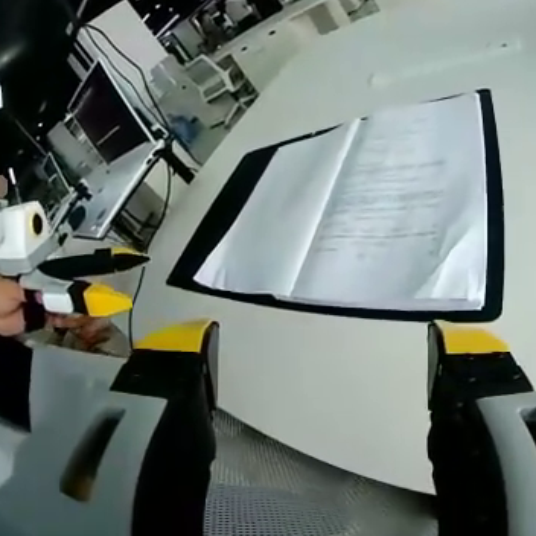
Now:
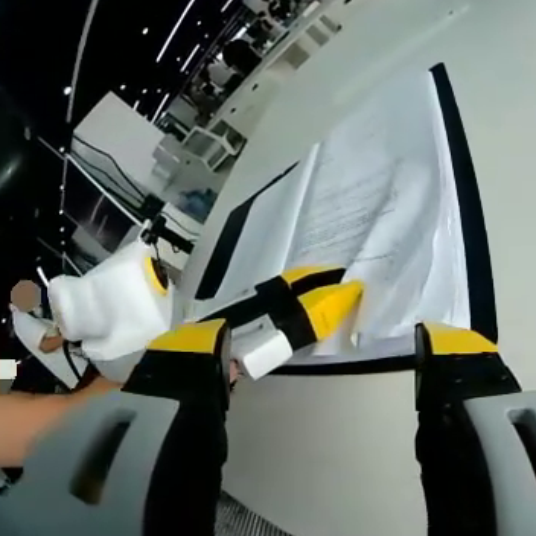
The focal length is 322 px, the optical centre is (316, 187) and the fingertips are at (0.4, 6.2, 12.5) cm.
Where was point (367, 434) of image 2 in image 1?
[380, 366]
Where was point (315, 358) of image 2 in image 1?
[338, 301]
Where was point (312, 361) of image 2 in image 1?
[334, 303]
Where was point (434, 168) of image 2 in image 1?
[473, 178]
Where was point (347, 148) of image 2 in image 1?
[392, 133]
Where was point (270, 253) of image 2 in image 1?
[303, 202]
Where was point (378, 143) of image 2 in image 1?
[424, 140]
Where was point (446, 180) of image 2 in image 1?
[480, 193]
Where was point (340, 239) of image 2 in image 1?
[379, 207]
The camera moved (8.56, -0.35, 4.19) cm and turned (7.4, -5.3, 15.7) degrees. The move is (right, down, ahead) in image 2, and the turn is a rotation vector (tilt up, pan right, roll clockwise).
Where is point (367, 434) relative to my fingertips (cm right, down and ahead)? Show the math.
Match in image 1: (380, 366)
Lens distortion: too large to triangulate
Depth by eye ≈ 14.3 cm
Right of the camera ≈ 2.9 cm
Down from the camera ≈ 14.2 cm
From the fingertips = (right, down, depth) - fingertips = (2.9, 14.2, 14.3) - (0.4, 6.2, 12.5) = (2.5, 8.0, 1.8) cm
Between the fingers? no
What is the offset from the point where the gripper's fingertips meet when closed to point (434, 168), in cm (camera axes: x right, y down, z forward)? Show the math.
Match in image 1: (473, 178)
Lens distortion: too large to triangulate
Depth by eye ≈ 23.4 cm
Right of the camera ≈ 9.0 cm
Down from the camera ≈ -1.5 cm
From the fingertips = (right, down, depth) - fingertips = (9.0, -1.5, 23.4) - (0.4, 6.2, 12.5) = (8.6, -7.7, 10.9) cm
Between the fingers? no
